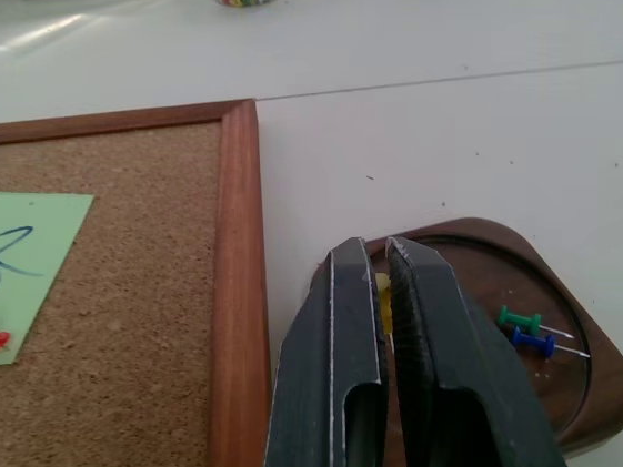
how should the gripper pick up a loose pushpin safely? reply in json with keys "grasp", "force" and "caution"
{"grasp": "pinch the plastic head, not the metal point", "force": "light but firm", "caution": "keep the sharp tip pointed away from people and soft things"}

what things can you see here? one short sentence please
there's a wood-framed cork board with a green note pinned to it, a dark brown tray with some pushpins, and a white surface underneath.

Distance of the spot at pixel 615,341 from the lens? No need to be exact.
About 15 centimeters

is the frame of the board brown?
yes, it's a reddish brown

